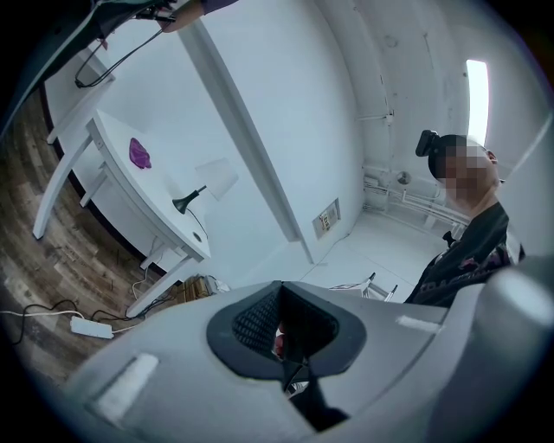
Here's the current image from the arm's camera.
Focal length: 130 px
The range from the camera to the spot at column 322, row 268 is 1.98 m.
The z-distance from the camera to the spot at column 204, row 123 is 0.77 m.
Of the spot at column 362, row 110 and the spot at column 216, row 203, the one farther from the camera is the spot at column 362, row 110.
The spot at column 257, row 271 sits 1.57 m from the camera.
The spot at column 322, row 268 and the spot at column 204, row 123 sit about 2.31 m from each other.
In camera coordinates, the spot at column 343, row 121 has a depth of 1.30 m.
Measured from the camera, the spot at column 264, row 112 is 0.84 m away.
